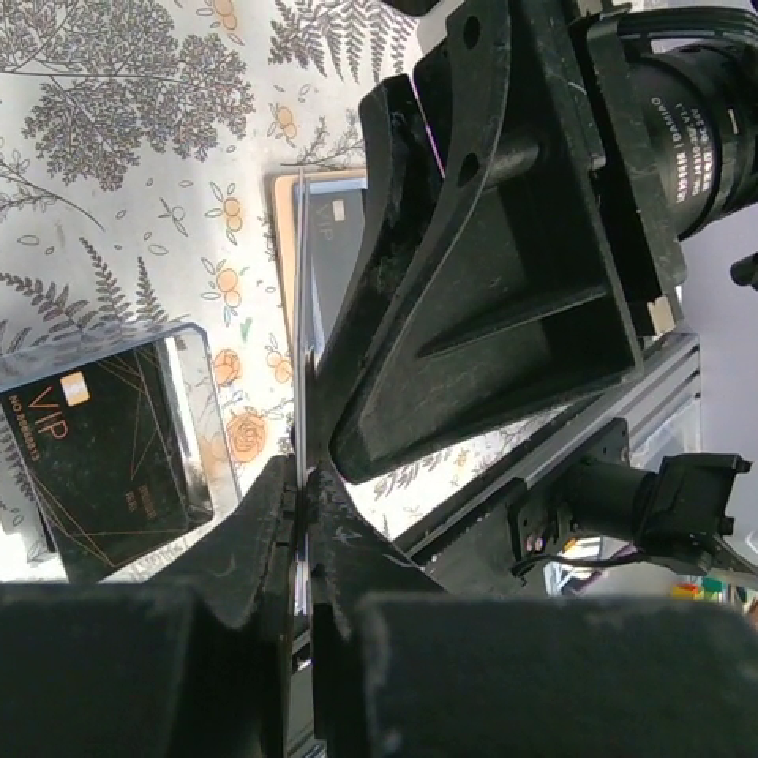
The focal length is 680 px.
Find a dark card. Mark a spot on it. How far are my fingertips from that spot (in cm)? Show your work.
Where the fingertips would meet: at (299, 472), depth ≈ 14.9 cm
Dark card: at (95, 414), depth ≈ 25.6 cm
Ahead = object depth − fingertip depth = 25.6 − 14.9 = 10.7 cm
Right of the fingertips ≈ -7.9 cm
Down from the fingertips ≈ -0.8 cm
Distance = √(ahead² + right² + down²) = √(10.7² + (-7.9)² + (-0.8)²) = 13.3 cm
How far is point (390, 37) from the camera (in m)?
0.407
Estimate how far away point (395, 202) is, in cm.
20.3
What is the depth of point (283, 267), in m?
0.363
